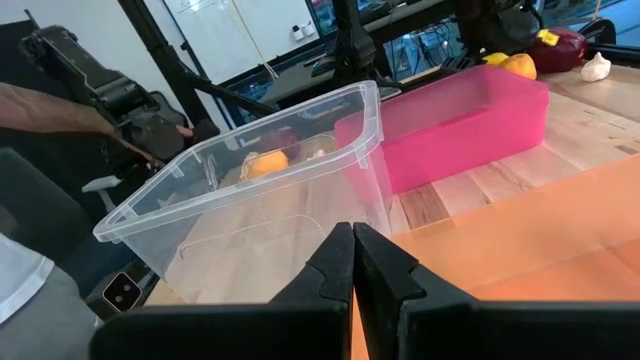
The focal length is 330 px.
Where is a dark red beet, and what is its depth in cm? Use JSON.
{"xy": [278, 140], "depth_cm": 39.2}
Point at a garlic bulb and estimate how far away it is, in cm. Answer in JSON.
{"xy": [596, 69], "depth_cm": 45.1}
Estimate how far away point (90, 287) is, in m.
1.339
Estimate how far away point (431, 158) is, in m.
0.389
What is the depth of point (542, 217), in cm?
23.3
